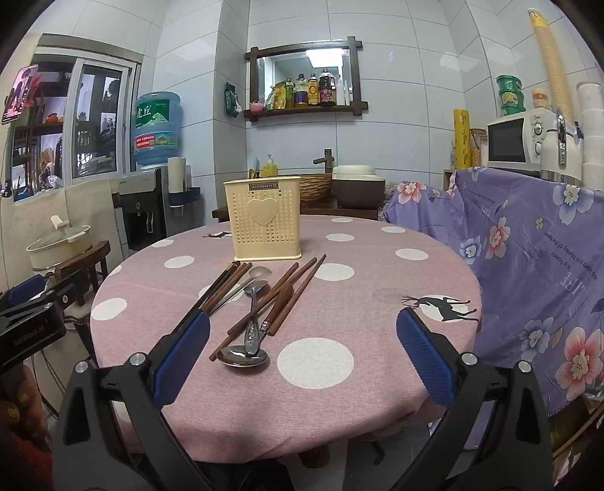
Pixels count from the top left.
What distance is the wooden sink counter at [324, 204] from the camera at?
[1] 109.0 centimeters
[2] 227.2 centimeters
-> 1
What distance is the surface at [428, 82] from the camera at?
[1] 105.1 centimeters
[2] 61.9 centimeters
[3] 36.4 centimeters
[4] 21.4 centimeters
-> 1
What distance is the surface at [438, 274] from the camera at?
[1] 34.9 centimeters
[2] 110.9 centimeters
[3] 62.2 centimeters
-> 1
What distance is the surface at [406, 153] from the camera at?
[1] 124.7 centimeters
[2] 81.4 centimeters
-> 1
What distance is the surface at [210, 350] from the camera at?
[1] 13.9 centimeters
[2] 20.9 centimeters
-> 2
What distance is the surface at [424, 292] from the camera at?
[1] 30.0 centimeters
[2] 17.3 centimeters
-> 1
